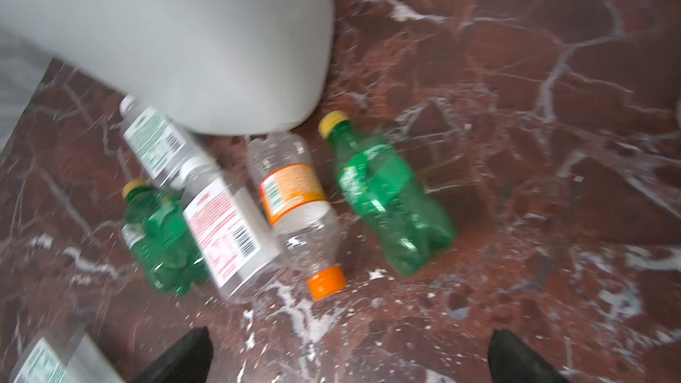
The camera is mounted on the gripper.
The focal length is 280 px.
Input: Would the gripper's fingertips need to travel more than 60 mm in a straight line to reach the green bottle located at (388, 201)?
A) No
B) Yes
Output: B) Yes
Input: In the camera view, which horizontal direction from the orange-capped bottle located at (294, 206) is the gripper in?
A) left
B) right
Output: B) right
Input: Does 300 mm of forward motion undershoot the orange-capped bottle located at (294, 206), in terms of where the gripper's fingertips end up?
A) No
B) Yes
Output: A) No
